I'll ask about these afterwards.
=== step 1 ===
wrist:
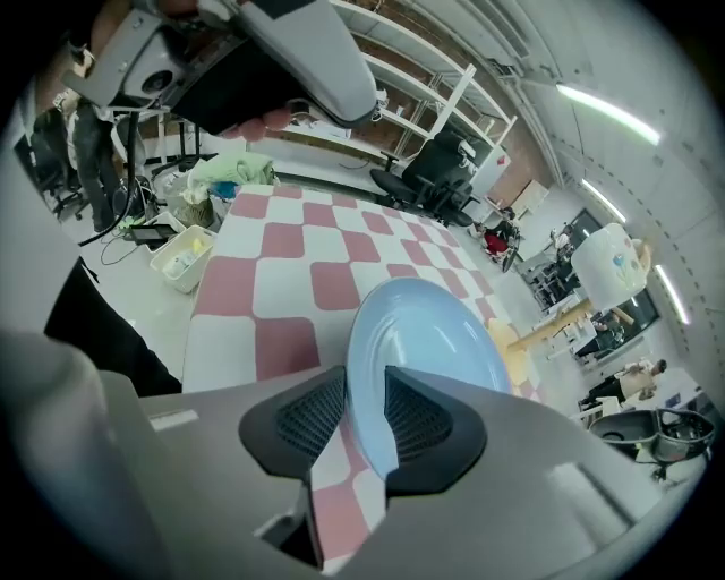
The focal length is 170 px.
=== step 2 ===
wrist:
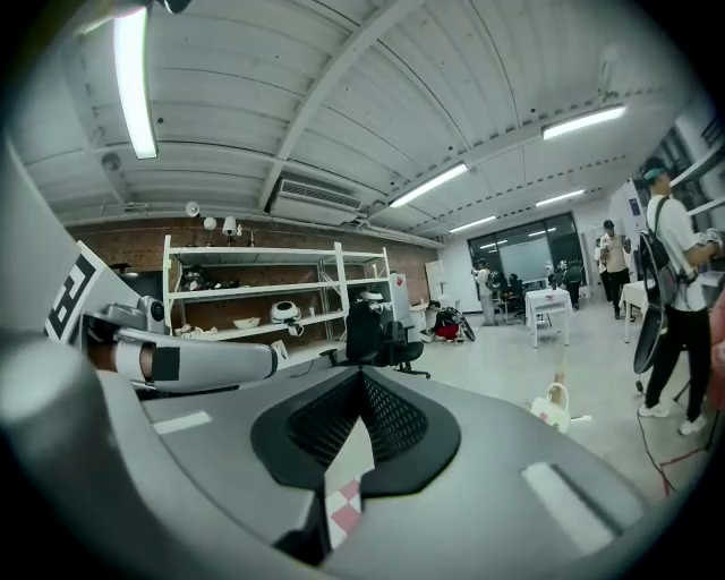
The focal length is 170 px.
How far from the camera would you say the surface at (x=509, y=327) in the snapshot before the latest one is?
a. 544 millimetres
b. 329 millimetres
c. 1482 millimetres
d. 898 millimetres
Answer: b
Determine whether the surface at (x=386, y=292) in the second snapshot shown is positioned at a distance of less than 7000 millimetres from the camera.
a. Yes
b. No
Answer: a
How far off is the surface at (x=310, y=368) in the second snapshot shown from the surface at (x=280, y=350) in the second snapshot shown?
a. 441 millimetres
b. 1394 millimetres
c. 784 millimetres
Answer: c
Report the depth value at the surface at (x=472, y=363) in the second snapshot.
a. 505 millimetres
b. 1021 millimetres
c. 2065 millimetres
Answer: c
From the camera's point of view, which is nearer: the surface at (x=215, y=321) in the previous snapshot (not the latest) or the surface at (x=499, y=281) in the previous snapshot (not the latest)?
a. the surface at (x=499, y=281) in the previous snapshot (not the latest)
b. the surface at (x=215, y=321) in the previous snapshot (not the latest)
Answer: b
